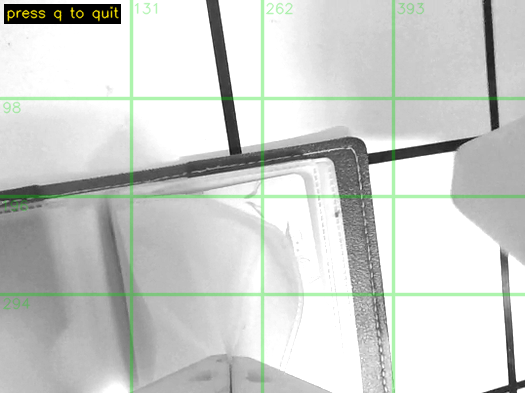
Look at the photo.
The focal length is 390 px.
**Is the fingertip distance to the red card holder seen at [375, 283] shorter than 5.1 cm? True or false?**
false

